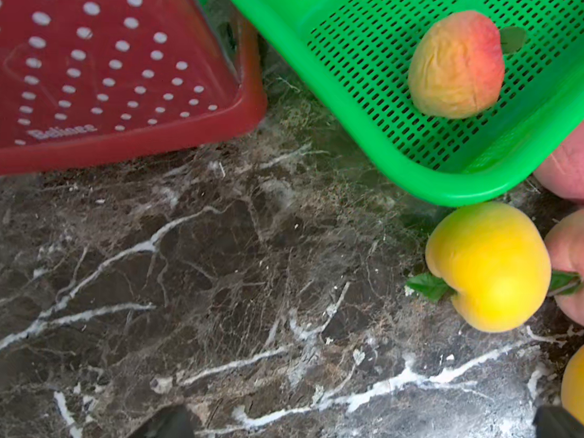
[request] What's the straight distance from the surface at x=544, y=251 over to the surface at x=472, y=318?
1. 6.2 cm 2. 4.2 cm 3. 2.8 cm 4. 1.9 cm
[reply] 1
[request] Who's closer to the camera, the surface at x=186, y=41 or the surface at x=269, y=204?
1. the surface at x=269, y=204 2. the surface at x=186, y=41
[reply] 2
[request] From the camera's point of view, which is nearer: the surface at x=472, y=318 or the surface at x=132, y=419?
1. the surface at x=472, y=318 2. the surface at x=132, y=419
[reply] 1
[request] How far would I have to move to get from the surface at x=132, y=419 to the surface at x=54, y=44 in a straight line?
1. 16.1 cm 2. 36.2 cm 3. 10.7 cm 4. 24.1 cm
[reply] 4
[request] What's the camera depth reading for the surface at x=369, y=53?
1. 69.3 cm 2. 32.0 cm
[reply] 2
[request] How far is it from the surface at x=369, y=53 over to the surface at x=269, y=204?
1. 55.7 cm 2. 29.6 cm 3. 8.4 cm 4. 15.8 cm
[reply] 4
